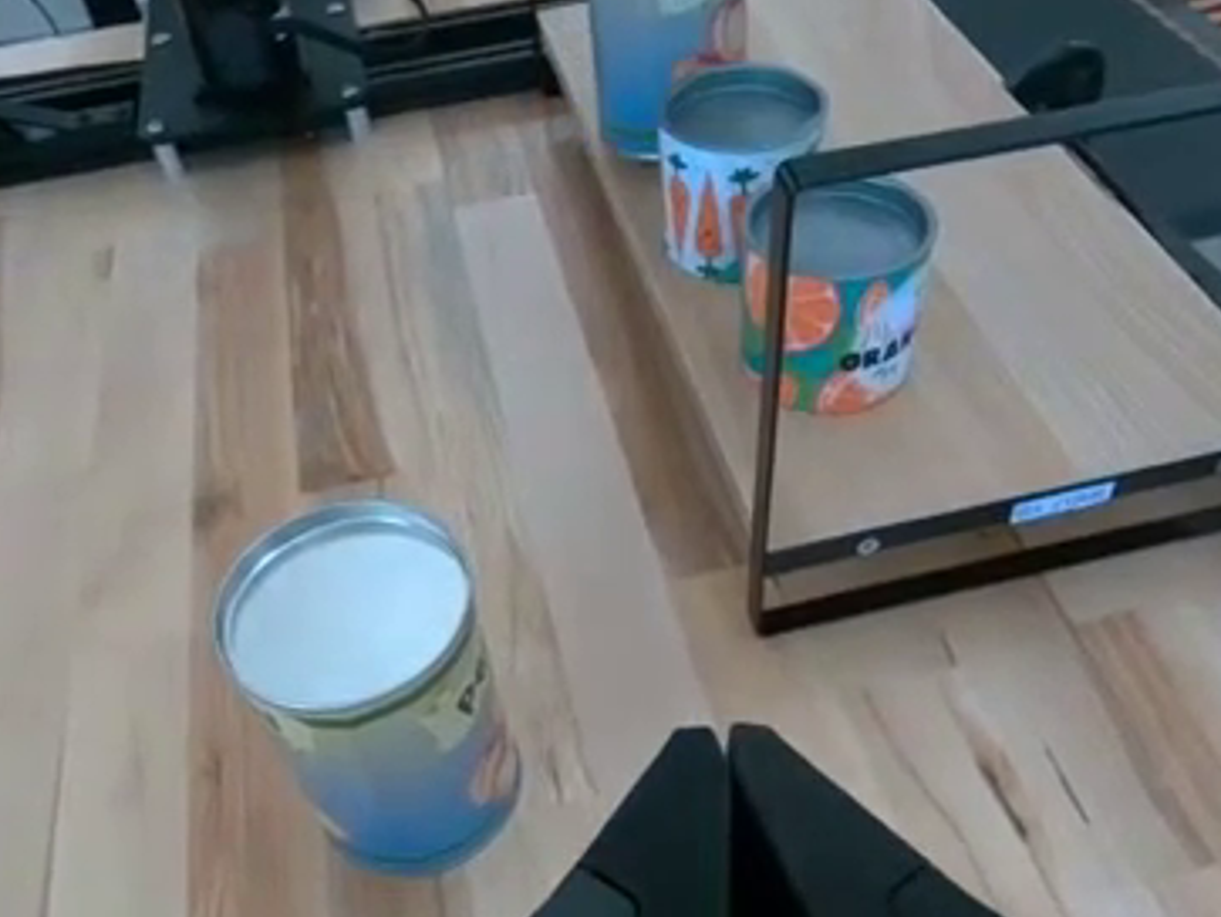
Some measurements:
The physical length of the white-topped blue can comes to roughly 11.6 centimetres.
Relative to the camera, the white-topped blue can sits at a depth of 27.1 centimetres.
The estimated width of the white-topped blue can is 6.0 centimetres.
